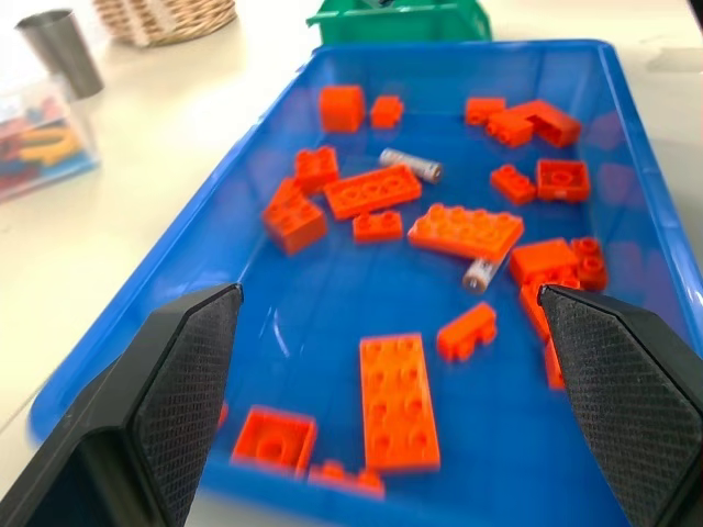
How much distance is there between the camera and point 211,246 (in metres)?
0.236

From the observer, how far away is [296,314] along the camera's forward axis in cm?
24.1

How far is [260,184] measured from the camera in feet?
0.920

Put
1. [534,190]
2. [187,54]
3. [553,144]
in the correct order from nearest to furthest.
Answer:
[534,190], [553,144], [187,54]

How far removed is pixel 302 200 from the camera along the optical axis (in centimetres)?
28.3

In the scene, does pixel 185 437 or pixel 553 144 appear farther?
pixel 553 144

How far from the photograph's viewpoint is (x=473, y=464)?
17.7 cm

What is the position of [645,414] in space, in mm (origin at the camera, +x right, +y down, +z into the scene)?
(46, 22, 65)

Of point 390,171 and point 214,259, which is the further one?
point 390,171

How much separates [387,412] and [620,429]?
12.1 centimetres

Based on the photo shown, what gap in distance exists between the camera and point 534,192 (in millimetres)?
277

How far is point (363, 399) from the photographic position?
18.9cm

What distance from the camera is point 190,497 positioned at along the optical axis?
0.069 m

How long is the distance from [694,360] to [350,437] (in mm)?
148

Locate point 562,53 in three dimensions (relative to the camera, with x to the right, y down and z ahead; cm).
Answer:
(16.2, -16.5, 32.2)

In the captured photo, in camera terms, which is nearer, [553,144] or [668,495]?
[668,495]

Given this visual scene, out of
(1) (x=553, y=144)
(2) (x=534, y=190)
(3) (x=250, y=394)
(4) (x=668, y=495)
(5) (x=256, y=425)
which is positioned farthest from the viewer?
(1) (x=553, y=144)

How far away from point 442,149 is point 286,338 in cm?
19.7

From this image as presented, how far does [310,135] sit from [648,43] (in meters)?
0.390

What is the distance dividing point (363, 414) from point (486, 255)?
4.22 inches

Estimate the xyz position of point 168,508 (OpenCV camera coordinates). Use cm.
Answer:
(-2.7, 3.5, 6.3)

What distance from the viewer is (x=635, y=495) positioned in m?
0.068

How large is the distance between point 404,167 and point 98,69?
489mm
